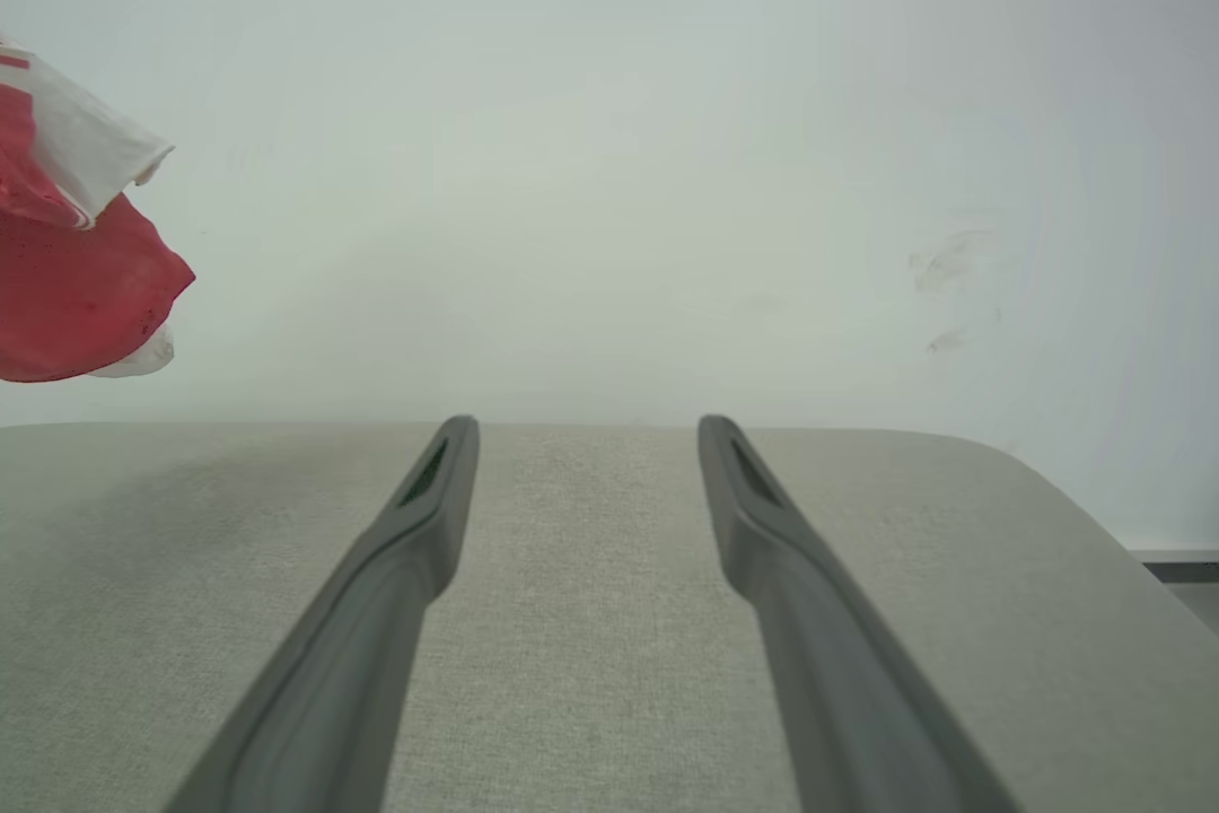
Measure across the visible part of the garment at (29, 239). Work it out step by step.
Real size ≈ 15.1 cm
Edges: (29, 51), (29, 382)
Size in pixels = 382 - 51 = 331 px
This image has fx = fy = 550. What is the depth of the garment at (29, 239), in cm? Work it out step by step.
Distance from the camera = focal length · real size / size in pixels = 550 · 15.1 / 331 = 25.1 cm
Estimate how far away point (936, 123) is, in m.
0.532
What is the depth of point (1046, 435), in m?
0.664
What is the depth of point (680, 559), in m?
0.338
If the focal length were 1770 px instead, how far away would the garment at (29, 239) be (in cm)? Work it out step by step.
Distance from the camera = focal length · real size / size in pixels = 1770 · 15.1 / 331 = 80.7 cm
